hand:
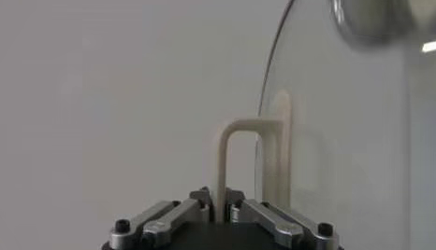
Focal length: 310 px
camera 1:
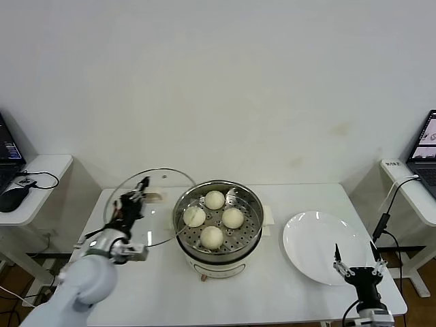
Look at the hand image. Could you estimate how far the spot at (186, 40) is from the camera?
54.7 cm
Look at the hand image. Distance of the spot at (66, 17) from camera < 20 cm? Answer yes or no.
no
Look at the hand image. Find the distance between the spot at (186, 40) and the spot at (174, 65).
4.9 cm
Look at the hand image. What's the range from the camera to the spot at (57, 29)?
54.8 cm
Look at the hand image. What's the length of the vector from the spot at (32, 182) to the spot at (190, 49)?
36.6 cm
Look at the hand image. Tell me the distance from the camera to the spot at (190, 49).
54.6 cm
